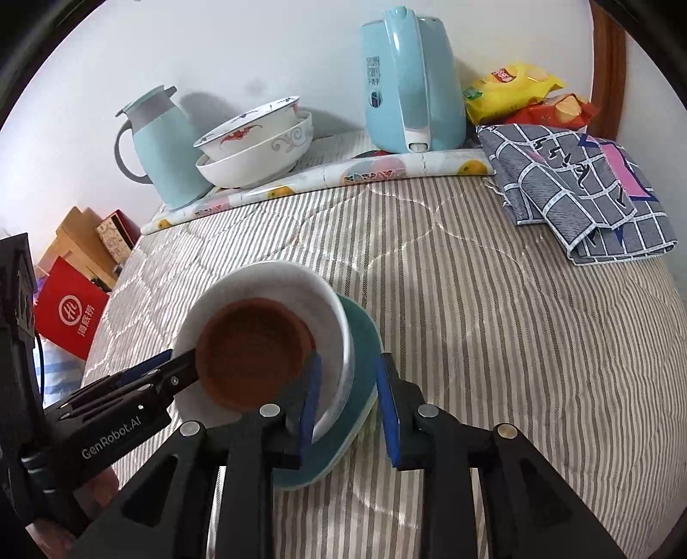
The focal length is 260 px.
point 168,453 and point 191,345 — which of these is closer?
point 168,453

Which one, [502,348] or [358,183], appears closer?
[502,348]

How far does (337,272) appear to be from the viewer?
0.25 meters

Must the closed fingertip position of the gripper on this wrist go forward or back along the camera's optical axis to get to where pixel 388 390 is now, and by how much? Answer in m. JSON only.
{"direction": "back", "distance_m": 0.040}

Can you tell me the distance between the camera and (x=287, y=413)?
0.249ft

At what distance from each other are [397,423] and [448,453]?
0.064 ft

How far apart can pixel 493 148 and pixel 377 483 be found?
0.33 m

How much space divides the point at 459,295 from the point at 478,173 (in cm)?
17.4

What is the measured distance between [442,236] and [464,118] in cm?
20.2

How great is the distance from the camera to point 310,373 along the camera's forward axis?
0.10m

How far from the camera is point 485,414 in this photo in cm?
15.1

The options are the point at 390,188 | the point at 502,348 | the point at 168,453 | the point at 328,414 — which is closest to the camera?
the point at 168,453

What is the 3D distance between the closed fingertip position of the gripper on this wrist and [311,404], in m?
0.04

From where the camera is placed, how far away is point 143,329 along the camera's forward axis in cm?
27.4

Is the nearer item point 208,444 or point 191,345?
point 208,444

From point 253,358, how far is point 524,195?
284 mm

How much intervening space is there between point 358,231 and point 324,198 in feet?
0.26

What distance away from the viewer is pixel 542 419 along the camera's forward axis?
135 mm

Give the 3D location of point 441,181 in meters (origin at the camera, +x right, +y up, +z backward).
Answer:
(0.112, 0.135, -0.287)

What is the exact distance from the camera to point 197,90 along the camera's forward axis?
33.3cm

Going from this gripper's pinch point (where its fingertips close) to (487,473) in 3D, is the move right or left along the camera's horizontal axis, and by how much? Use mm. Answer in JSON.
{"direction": "right", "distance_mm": 39}

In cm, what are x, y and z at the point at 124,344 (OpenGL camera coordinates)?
(-31.8, -7.3, -26.9)

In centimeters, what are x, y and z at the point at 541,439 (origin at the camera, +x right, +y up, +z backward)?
(13.5, -10.3, -12.8)

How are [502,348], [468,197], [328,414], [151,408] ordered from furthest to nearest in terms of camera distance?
[468,197] > [502,348] > [328,414] > [151,408]

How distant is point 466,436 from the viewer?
0.07 metres

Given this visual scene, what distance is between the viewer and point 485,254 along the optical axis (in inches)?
8.67

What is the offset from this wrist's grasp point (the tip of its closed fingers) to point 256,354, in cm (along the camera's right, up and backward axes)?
(-5.6, 0.0, -1.8)
